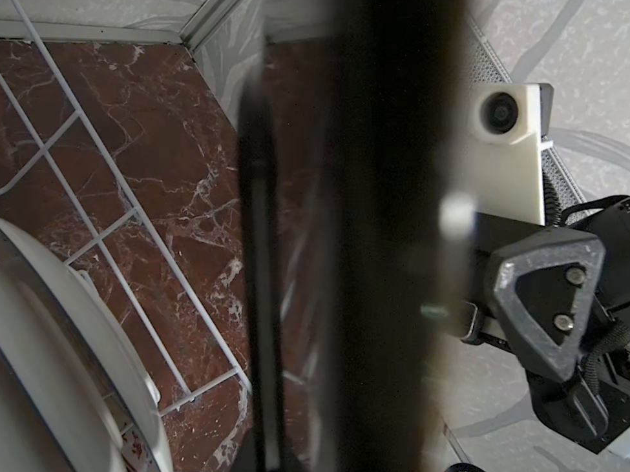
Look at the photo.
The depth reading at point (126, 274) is 446 mm.
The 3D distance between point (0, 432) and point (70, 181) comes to 328 mm.
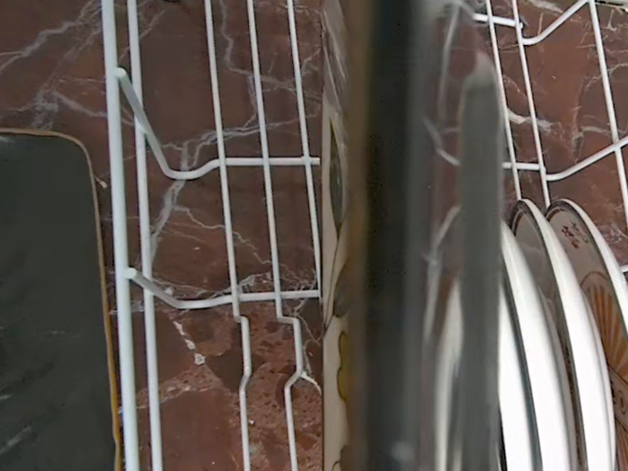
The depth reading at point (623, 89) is 505 mm.
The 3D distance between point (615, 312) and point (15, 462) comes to 301 mm.
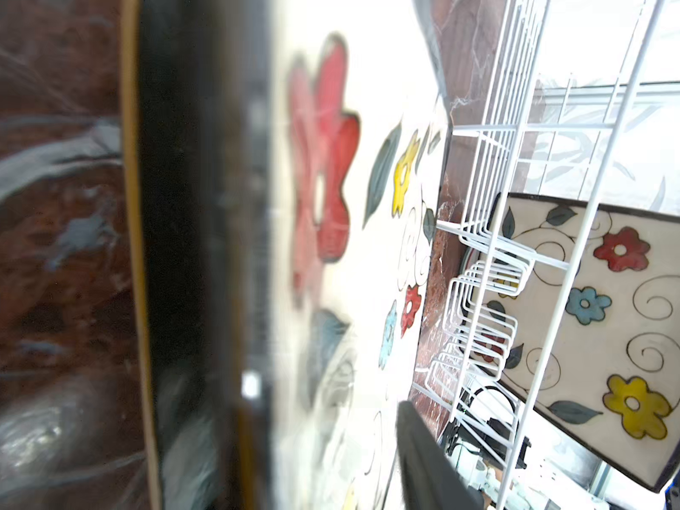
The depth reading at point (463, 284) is 402 mm.
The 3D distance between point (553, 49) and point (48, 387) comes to 775 mm.
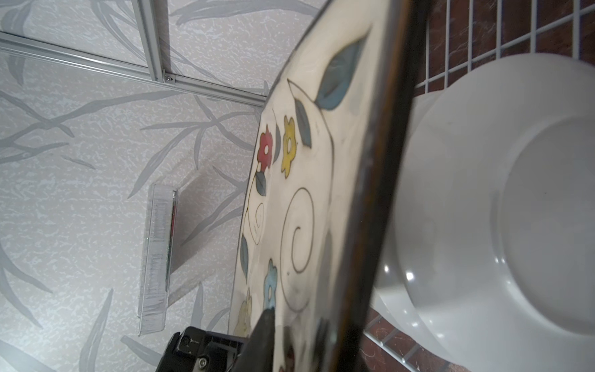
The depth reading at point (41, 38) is 546 mm.
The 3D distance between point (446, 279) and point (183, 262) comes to 746 mm.
